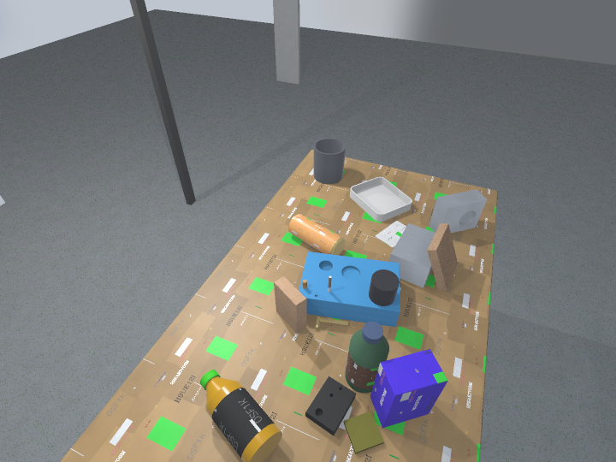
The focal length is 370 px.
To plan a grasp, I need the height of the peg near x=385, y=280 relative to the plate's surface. 5 centimeters
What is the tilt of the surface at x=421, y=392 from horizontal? 89 deg
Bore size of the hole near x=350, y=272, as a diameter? 4 centimeters
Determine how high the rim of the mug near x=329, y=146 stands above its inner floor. 9 centimeters
